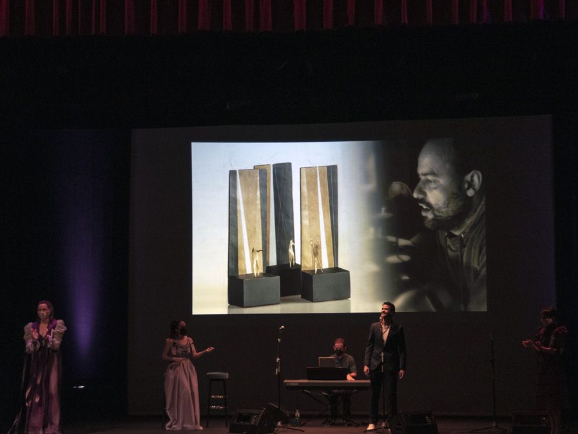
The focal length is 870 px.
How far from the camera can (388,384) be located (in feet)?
31.3

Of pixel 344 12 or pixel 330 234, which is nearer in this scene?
pixel 344 12

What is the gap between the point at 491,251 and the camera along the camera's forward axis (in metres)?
11.1

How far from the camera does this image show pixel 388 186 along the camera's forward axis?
11180 mm

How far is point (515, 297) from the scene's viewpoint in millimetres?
11044

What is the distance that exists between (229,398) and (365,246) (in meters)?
2.65

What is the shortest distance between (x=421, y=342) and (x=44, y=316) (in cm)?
472

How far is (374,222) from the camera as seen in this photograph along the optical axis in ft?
36.6

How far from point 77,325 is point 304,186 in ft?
11.3

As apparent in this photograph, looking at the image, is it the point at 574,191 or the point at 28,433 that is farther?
the point at 574,191

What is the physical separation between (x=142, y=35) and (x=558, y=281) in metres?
6.03

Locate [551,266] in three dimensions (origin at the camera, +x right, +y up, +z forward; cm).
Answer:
(334, -63, 1104)

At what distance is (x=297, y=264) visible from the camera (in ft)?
36.4

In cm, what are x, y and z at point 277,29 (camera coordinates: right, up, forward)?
(-11, 176, 821)

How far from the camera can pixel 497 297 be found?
36.2 feet

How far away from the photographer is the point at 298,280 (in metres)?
11.2

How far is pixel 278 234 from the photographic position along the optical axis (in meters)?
11.1

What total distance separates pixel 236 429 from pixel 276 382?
6.19ft

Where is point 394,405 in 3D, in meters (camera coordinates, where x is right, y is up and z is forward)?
(1.16, -2.07, 9.57)

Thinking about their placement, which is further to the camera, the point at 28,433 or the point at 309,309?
the point at 309,309

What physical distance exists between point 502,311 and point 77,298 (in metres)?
5.46
